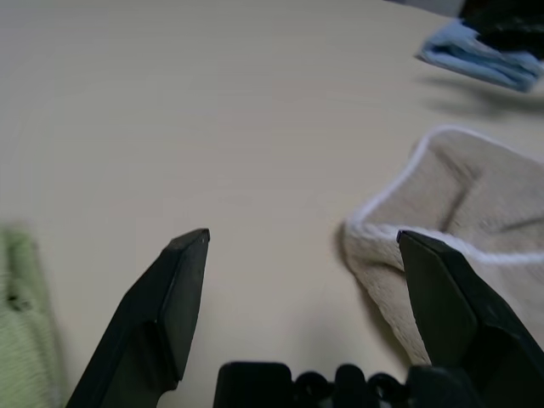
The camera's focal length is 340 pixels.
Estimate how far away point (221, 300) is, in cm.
21.3
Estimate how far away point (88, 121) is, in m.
0.350
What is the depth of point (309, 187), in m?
0.297
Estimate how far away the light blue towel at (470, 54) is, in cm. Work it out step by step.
Physical size ≈ 15.5 cm
Endpoints: (432, 36), (534, 84)
Size in pixels = sqrt((534 - 432)^2 + (84 - 36)^2) = 113 px
Distance = focal length * physical size / size in pixels = 340 * 15.5 / 113 = 46.6 cm
